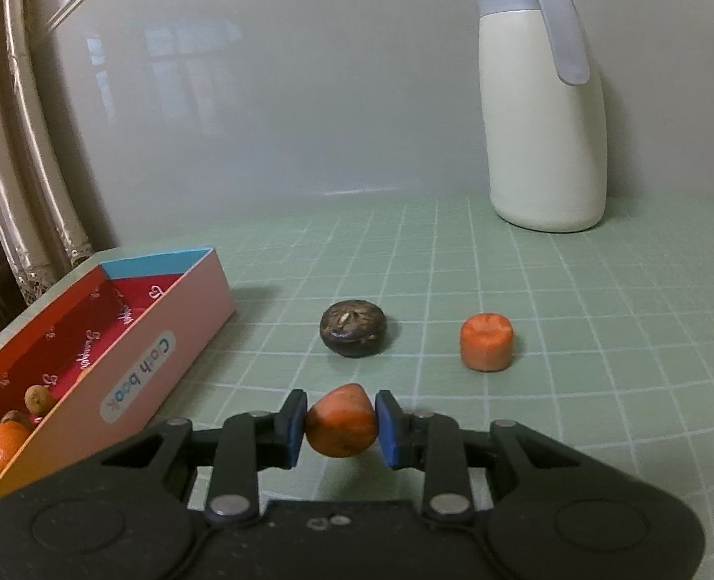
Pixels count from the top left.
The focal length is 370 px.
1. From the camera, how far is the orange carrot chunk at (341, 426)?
121 mm
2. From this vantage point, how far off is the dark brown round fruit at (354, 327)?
220 mm
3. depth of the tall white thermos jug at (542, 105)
260 mm
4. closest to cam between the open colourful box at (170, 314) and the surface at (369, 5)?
the open colourful box at (170, 314)
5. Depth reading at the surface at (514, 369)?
192 mm
